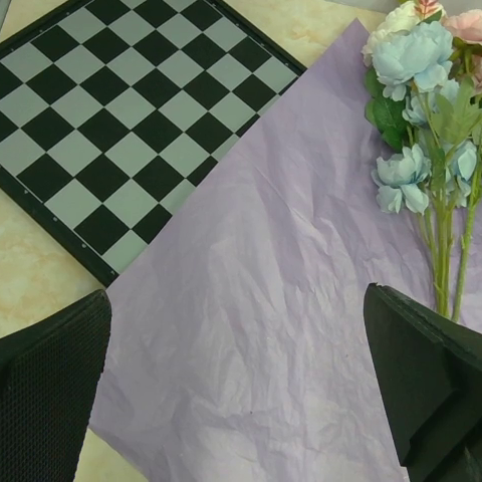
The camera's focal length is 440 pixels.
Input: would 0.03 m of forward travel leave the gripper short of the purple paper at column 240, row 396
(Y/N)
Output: Y
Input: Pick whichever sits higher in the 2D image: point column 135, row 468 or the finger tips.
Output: the finger tips
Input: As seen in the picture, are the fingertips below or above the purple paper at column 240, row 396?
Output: above
